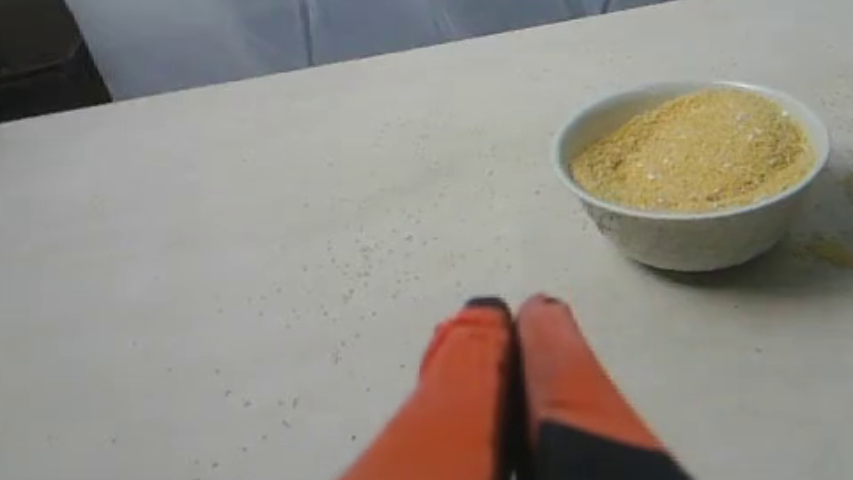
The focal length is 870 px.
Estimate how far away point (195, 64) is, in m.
0.820
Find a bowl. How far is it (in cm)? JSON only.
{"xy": [659, 238], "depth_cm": 36.6}
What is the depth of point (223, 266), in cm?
47.3
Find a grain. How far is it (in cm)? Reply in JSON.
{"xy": [710, 149], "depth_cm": 40.9}
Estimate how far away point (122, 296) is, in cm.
46.6
